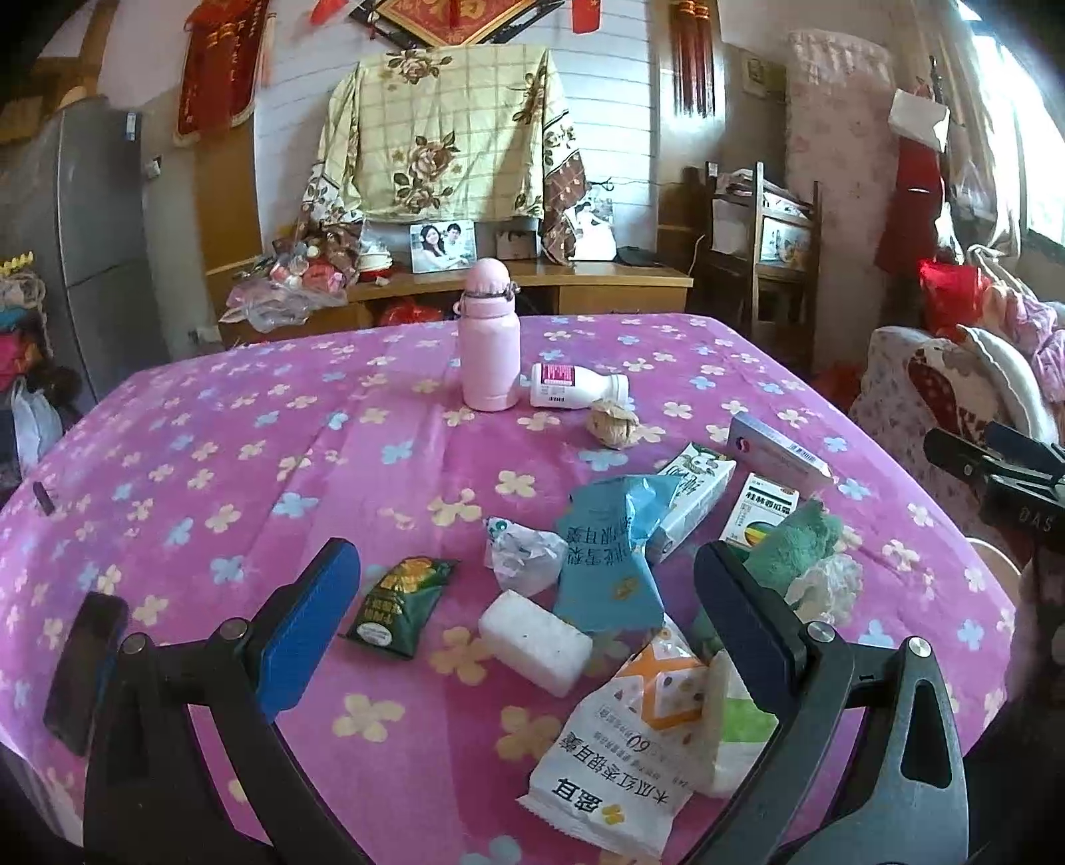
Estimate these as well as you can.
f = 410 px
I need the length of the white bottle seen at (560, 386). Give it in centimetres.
11 cm

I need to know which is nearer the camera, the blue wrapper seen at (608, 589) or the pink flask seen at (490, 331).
the blue wrapper

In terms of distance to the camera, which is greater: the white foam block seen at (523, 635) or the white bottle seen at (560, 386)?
the white bottle

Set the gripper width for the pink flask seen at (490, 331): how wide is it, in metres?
0.07 m

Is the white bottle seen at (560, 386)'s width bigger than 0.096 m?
no

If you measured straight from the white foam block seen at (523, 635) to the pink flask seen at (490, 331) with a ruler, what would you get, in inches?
12 in

